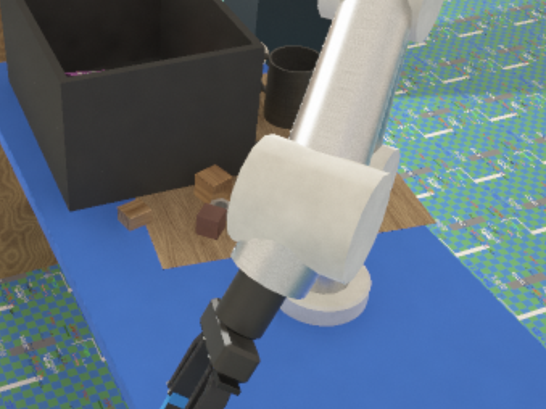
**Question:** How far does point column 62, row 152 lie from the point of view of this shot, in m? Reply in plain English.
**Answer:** Roughly 1.25 m.

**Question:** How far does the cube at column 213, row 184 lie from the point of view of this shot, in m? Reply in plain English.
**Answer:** Roughly 1.31 m.

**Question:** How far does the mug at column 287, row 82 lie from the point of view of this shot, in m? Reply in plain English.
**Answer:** Roughly 1.47 m.

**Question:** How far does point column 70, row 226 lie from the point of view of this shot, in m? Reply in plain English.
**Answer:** Roughly 1.27 m.

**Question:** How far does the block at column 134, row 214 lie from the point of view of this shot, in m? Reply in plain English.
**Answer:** Roughly 1.27 m.

